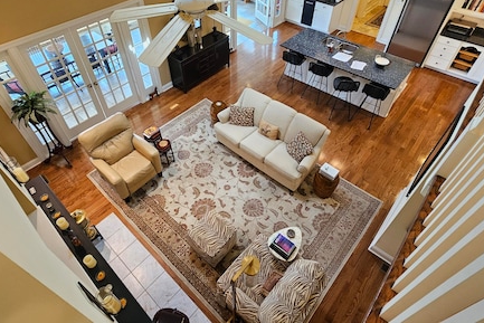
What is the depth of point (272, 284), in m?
3.11
